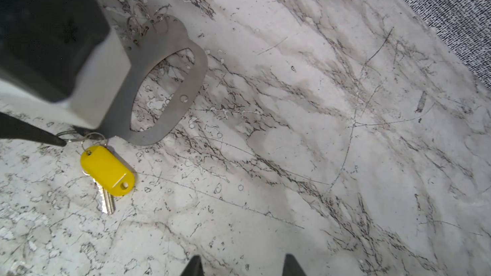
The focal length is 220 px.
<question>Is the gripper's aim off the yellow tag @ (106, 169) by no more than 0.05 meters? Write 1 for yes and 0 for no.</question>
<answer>0</answer>
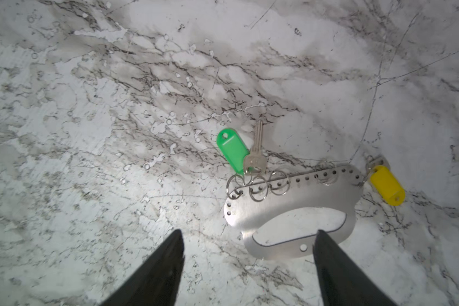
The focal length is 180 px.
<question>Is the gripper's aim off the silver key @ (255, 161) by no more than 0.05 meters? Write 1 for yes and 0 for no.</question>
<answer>1</answer>
